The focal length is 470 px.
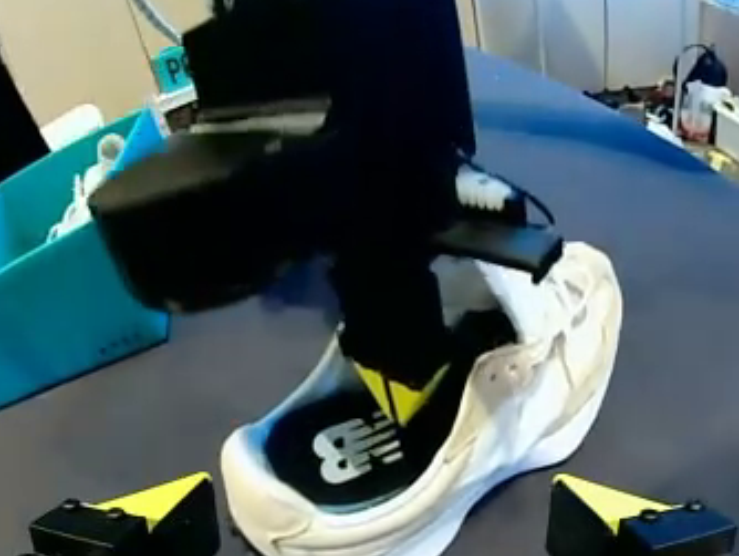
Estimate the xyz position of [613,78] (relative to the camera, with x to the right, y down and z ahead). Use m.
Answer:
(1.394, -1.175, 2.266)

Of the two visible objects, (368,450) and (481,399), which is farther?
(368,450)

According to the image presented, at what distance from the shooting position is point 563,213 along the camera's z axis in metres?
0.432

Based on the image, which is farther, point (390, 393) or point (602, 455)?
point (602, 455)

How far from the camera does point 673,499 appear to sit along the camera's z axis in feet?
0.685

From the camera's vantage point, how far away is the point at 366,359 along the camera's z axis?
0.625 ft

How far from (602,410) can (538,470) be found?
2.42 inches

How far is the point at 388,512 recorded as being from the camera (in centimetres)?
17.2

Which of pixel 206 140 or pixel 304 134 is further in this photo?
pixel 206 140

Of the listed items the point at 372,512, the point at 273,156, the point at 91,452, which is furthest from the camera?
the point at 91,452

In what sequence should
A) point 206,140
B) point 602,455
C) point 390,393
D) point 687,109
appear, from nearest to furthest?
1. point 206,140
2. point 390,393
3. point 602,455
4. point 687,109

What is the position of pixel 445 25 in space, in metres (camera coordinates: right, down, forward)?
(0.021, -0.074, 0.121)

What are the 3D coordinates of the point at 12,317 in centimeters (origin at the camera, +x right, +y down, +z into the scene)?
(-32.6, 3.0, 33.4)

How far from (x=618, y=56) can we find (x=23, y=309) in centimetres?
282.8

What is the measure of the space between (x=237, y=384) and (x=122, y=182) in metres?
0.270

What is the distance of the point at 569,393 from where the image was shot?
0.761ft

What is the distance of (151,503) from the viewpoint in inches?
3.06

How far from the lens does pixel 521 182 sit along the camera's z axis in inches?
19.25

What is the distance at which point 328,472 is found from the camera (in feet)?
0.618

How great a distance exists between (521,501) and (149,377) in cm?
31.9

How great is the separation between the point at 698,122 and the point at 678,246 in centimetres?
225.3

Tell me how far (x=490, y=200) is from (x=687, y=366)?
0.249 meters

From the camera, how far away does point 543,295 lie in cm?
23.1
